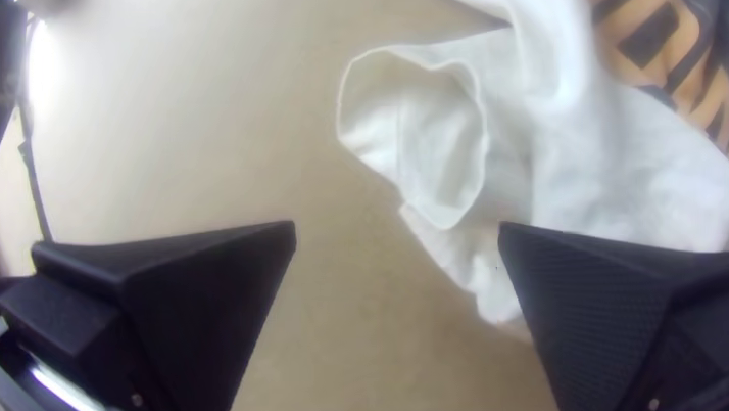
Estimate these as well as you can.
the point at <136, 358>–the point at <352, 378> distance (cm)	13
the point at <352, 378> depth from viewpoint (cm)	16
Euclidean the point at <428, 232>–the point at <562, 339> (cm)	8
